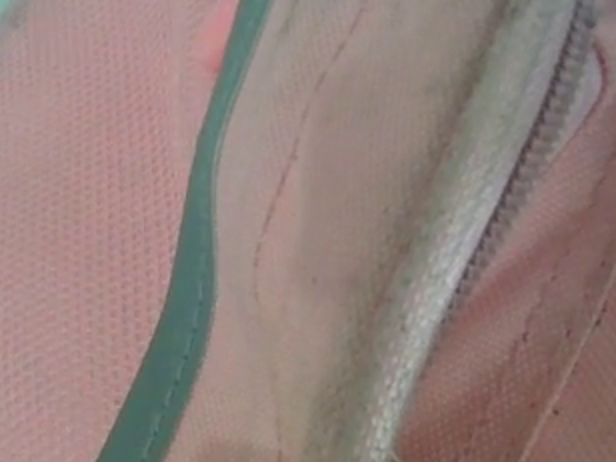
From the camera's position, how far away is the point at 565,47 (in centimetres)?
7.6

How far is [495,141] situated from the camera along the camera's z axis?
73 mm

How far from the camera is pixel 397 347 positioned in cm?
7.0

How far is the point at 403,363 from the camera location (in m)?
0.070

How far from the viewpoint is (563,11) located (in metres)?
0.076
